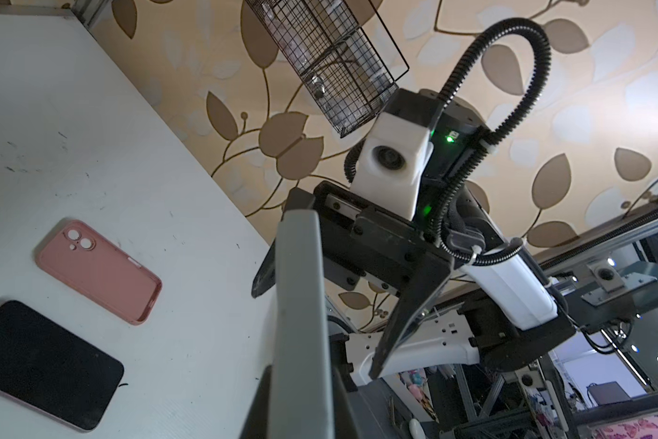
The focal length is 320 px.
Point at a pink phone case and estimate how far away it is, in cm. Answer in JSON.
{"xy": [78, 257], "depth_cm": 41.4}
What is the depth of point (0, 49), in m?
0.473
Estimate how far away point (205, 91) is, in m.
0.723
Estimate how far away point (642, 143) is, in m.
0.605
